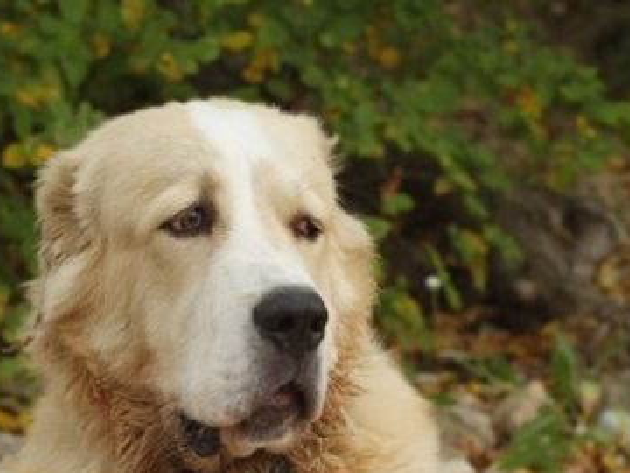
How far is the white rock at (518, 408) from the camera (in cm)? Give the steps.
Opposite edges: (494, 426), (546, 388)
Actual span ≈ 27.1 cm
Span in pixels = √((546 - 494)² + (426 - 388)²) = 64 px
Focal length ≈ 1960 px
Depth = focal length × actual span / span in pixels = 1960 × 27.1 / 64 = 829.9 cm
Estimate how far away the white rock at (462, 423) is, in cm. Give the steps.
Opposite edges: (437, 427), (494, 427)
Actual span ≈ 23.7 cm
Span in pixels = 494 - 437 = 57 px
Depth = focal length × actual span / span in pixels = 1960 × 23.7 / 57 = 814.9 cm
